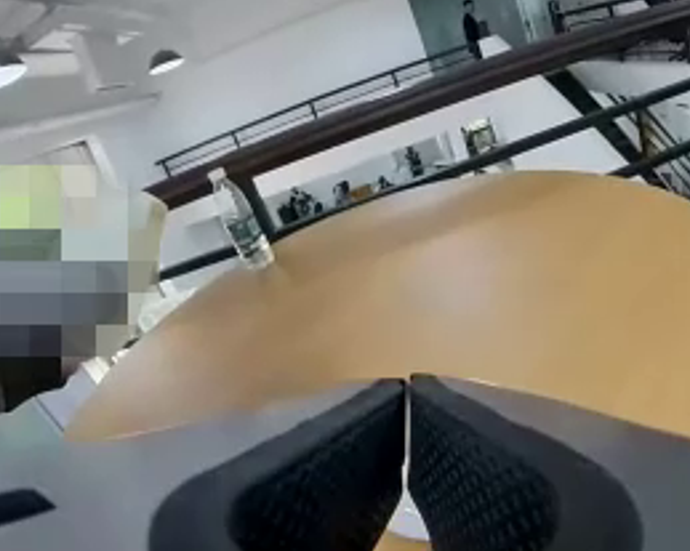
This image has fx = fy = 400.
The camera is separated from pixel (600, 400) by 0.309 meters.
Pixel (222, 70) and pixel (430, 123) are 3.684 meters apart.
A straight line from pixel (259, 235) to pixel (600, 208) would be 0.670 meters long.
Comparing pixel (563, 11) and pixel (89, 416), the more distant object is pixel (563, 11).
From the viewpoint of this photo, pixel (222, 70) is 6.238 meters away.
